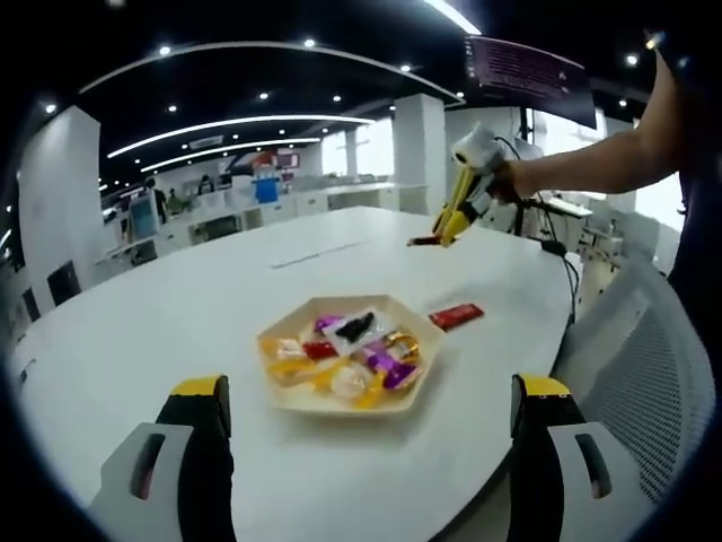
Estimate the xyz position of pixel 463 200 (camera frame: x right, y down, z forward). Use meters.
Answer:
(0.149, -0.119, 0.347)

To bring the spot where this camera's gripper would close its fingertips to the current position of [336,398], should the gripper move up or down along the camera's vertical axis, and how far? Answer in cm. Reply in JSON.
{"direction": "down", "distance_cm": 7.1}

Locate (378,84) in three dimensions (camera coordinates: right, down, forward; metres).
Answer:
(0.168, -3.526, 3.374)

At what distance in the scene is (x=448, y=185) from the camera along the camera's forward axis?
485.7cm

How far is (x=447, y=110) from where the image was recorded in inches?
168.39

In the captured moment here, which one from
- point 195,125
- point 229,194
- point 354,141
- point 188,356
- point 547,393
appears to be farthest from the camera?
point 354,141

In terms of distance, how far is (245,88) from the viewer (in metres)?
2.738

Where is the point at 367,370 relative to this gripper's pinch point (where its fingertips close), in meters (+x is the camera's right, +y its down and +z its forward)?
(0.000, 0.048, 0.109)

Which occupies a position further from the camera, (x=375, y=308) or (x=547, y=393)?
(x=375, y=308)

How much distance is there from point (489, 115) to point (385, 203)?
3.235 metres

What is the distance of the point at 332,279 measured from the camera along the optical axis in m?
0.489

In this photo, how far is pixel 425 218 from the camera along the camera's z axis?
1026 mm

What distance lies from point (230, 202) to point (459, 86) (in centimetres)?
422.7

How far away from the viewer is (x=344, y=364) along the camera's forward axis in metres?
0.248

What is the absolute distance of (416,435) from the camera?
0.176 meters

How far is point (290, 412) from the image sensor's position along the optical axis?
201mm

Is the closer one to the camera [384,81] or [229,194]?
[229,194]

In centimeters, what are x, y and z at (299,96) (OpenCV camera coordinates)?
(-138.6, -353.5, 361.1)

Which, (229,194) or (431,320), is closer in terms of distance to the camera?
(431,320)

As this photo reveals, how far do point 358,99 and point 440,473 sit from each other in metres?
5.579

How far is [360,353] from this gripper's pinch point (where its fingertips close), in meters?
0.139

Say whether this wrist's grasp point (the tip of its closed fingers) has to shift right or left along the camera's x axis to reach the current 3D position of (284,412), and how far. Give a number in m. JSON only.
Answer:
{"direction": "left", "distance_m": 0.083}

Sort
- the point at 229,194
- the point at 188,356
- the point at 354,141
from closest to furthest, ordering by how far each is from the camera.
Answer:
the point at 188,356
the point at 229,194
the point at 354,141

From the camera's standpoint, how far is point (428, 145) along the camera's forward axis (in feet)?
12.697

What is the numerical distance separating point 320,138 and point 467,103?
12.705 ft

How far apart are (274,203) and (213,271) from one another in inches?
76.72

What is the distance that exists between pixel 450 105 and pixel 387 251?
532.5 cm
